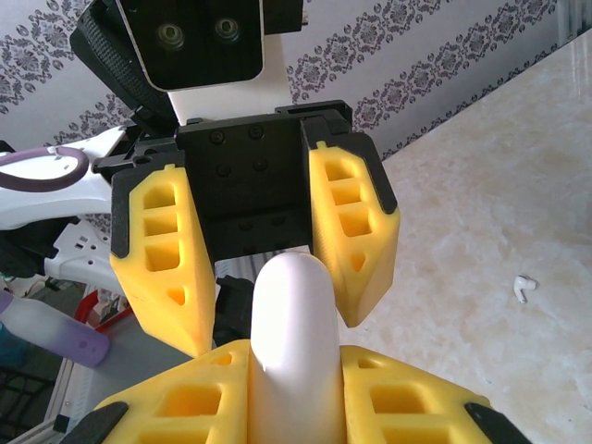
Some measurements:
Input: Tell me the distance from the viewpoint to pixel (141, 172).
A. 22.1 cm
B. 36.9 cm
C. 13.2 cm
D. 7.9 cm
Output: C.
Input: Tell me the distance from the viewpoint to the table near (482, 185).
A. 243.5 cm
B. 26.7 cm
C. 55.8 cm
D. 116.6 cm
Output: C.
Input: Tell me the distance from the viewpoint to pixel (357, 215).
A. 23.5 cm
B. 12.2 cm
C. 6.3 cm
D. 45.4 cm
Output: B.
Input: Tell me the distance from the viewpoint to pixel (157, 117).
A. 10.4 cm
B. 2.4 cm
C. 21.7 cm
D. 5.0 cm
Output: C.
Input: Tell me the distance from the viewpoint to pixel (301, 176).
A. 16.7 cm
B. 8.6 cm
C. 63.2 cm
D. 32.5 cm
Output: A.
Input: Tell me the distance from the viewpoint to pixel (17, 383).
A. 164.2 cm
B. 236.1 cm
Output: B.
